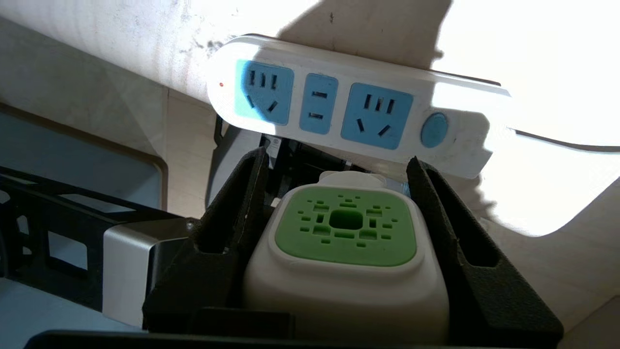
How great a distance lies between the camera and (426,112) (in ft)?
0.617

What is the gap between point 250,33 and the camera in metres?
0.217

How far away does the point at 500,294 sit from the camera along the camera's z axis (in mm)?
68

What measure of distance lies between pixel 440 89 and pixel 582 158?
4.72 inches

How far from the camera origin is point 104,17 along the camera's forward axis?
0.756ft

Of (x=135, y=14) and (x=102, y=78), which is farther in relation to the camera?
(x=102, y=78)

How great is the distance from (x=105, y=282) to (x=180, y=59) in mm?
288

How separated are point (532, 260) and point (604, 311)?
0.380 m

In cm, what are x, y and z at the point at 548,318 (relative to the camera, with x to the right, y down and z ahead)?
(4.9, 3.0, 6.4)

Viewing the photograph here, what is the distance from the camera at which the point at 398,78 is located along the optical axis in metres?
0.184

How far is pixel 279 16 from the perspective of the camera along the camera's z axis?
208 millimetres

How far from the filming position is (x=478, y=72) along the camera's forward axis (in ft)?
0.658

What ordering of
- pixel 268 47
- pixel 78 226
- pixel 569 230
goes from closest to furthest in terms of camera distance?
pixel 268 47
pixel 78 226
pixel 569 230

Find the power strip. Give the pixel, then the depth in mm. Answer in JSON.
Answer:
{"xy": [348, 107], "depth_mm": 195}

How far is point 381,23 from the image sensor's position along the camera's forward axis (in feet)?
0.650

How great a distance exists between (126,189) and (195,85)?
41.78 inches

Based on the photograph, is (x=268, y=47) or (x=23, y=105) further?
(x=23, y=105)

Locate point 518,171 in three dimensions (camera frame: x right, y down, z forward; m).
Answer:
(0.149, -0.002, 0.224)
